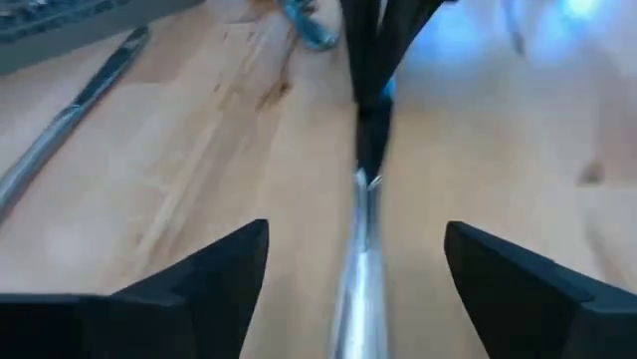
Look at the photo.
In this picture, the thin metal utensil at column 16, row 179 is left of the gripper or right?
left

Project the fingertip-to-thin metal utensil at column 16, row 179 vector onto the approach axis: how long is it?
3 inches

